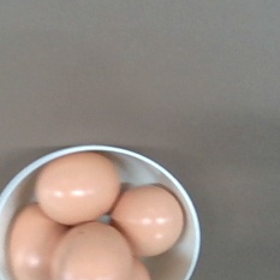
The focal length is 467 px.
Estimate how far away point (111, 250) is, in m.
0.236
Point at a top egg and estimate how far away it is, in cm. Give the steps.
Pixel: (78, 188)
Edges: (36, 197), (119, 180)
Size in pixels = sqrt((119 - 36)^2 + (197 - 180)^2) = 85 px
True size: about 4.7 cm
Distance = focal length * true size / size in pixels = 467 * 4.7 / 85 = 25.8 cm
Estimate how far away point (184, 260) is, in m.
0.272
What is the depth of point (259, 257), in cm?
31.9
